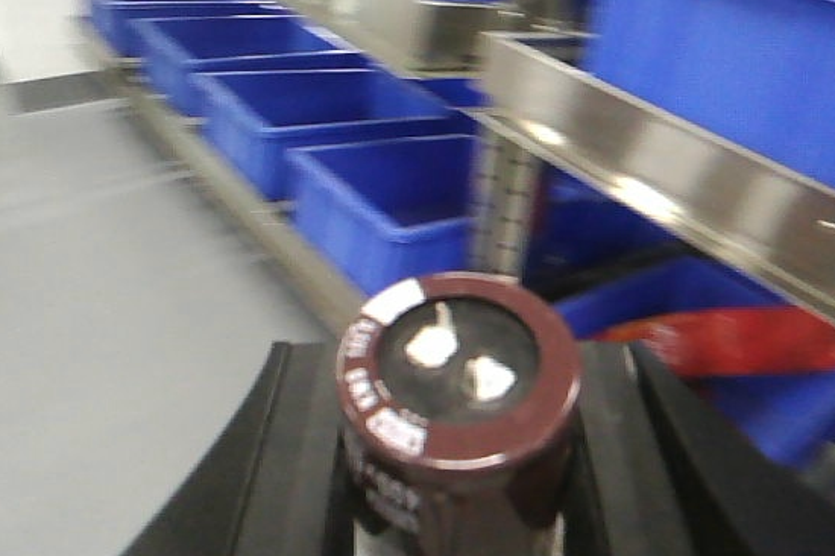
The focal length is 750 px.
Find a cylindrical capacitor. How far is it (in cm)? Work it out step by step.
Location: (459, 365)
Opposite edges: (345, 427), (571, 427)
Span in pixels = 571 − 345 = 226 px
Physical span ≈ 2.8 cm
Distance = focal length × physical span / span in pixels = 750 × 2.8 / 226 = 9.3 cm
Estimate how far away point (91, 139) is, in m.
2.566
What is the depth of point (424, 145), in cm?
170.4
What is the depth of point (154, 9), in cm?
216.3
